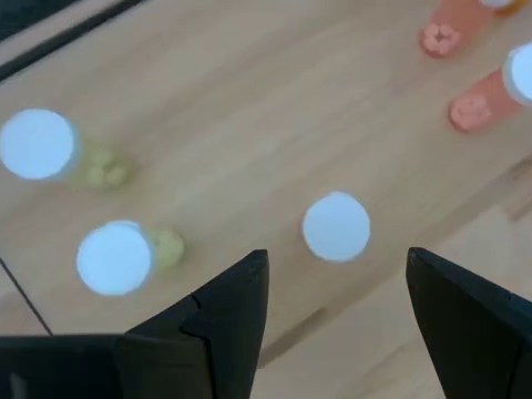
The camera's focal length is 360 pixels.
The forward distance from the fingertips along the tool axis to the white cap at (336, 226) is 0.028 meters.
